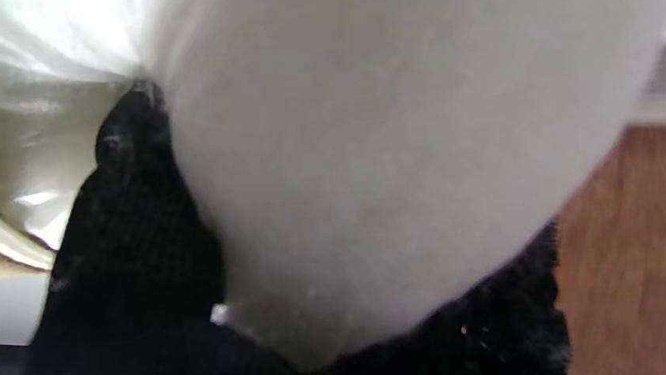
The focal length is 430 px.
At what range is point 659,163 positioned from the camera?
377mm

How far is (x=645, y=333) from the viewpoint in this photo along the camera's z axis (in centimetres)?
35.4

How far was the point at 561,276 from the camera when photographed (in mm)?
400

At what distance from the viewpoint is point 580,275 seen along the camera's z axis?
0.392 m

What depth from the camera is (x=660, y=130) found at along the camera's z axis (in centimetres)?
37.8

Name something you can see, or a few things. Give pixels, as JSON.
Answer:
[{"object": "glove", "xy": [137, 243]}]

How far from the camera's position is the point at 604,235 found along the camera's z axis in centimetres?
38.9

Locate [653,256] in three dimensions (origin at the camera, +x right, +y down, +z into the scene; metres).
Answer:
(0.256, 0.055, 0.364)

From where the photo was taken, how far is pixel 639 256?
0.370 metres

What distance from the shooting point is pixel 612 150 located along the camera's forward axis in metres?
0.400

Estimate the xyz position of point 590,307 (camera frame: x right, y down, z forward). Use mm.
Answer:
(214, 100, 380)
